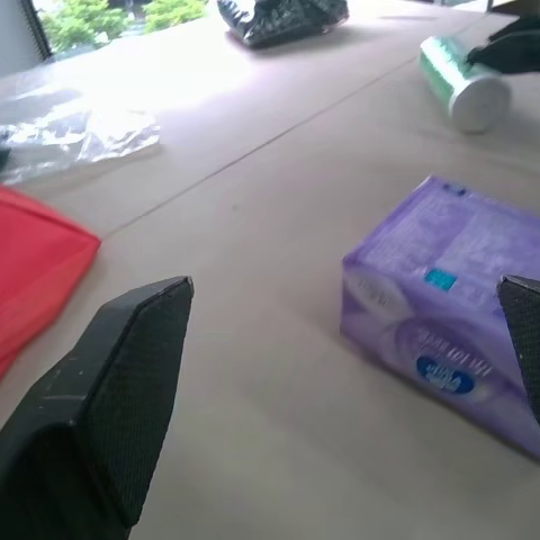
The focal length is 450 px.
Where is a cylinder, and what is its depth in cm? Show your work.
Location: (460, 84)
Edges: (437, 96), (484, 67)
Size in pixels = sqrt((484 - 437)^2 + (96 - 67)^2) = 55 px
Actual size: about 4.9 cm
Distance from the camera = focal length * actual size / size in pixels = 450 * 4.9 / 55 = 40.1 cm
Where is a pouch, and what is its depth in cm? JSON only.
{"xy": [0, 279], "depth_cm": 24.4}
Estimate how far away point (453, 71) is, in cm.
41.2
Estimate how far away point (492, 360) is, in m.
0.18
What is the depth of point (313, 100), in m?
0.49
